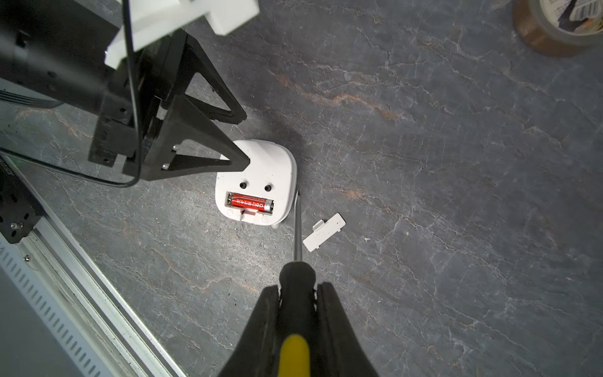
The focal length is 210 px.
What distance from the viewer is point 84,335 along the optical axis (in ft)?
1.036

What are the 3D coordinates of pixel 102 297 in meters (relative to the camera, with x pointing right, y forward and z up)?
(-0.290, 0.314, -0.161)

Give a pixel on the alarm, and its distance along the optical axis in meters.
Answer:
(272,163), 0.237 meters

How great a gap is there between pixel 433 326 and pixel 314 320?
266mm

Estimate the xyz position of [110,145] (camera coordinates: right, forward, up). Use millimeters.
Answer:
(-118, 134, 22)

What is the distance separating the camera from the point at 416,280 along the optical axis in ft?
0.835

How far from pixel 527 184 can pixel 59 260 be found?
2.107 ft

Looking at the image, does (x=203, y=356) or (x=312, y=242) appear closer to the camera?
(x=312, y=242)

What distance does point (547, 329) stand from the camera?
0.237m

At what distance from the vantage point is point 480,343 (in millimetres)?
246

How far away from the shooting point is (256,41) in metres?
0.279

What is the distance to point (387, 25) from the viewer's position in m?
0.257

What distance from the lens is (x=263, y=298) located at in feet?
0.241

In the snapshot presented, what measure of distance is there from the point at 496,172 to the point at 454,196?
0.168 ft

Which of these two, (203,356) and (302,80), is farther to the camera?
(203,356)

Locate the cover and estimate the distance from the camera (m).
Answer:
(324, 232), 0.268 m

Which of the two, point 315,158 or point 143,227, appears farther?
point 143,227

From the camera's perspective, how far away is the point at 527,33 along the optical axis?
0.768ft

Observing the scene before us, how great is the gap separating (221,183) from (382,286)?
0.227 meters

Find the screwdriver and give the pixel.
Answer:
(297,229)
